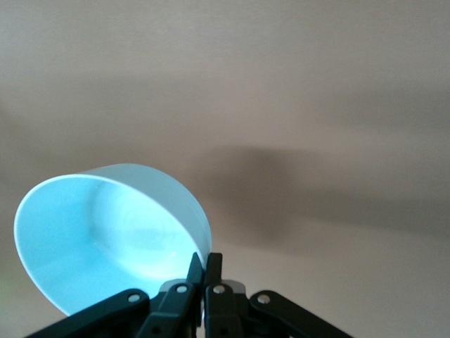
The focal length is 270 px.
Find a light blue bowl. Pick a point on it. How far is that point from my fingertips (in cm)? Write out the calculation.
Where the fingertips would meet: at (208, 269), depth ≈ 16.4 cm
Light blue bowl: at (103, 232), depth ≈ 19.7 cm
Ahead = object depth − fingertip depth = 19.7 − 16.4 = 3.3 cm
Right of the fingertips ≈ -7.9 cm
Down from the fingertips ≈ -1.5 cm
Distance = √(ahead² + right² + down²) = √(3.3² + (-7.9)² + (-1.5)²) = 8.7 cm
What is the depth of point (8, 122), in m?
0.353
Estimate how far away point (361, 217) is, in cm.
26.4
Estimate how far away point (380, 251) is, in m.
0.272
